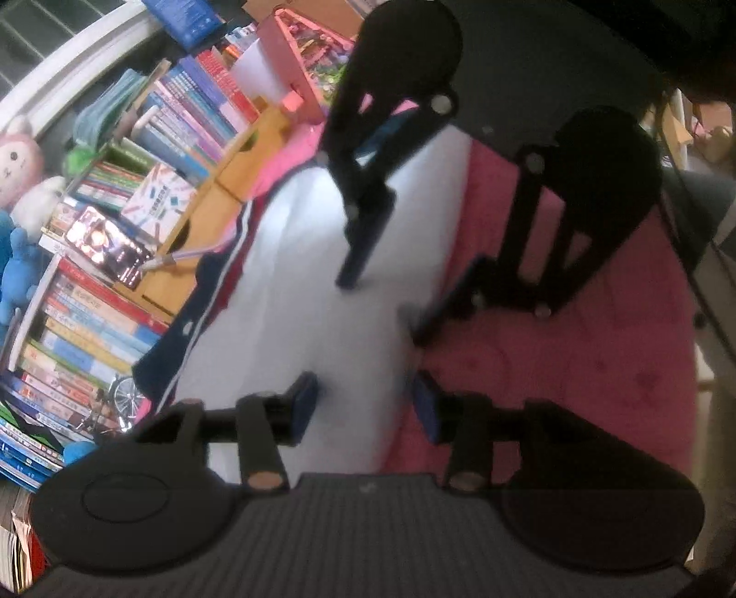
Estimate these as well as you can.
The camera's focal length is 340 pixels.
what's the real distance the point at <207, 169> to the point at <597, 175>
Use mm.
Approximately 626 mm.
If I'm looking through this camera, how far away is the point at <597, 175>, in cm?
Approximately 9.2 cm.
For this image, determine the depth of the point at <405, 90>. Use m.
Approximately 0.111 m.
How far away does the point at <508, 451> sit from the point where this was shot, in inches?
Approximately 5.0 in.
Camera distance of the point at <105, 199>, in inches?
Approximately 17.9 in.
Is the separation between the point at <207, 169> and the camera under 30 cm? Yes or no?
No.
